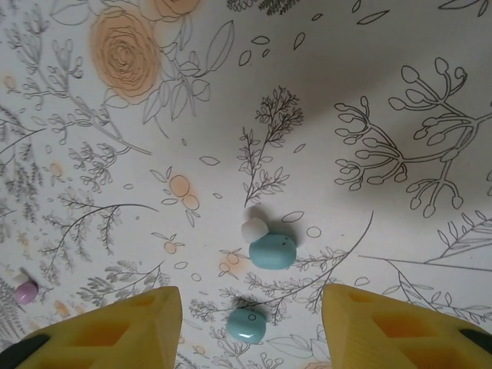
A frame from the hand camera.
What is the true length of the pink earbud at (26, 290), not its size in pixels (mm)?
Approximately 24 millimeters.
